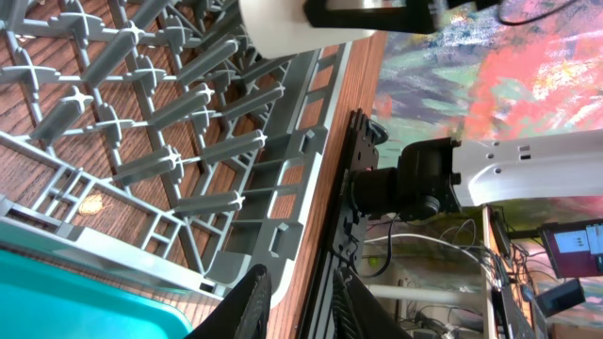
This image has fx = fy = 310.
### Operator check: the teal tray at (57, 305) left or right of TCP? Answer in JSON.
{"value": "left"}

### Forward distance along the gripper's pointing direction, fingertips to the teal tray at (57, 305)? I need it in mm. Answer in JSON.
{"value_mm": 68}

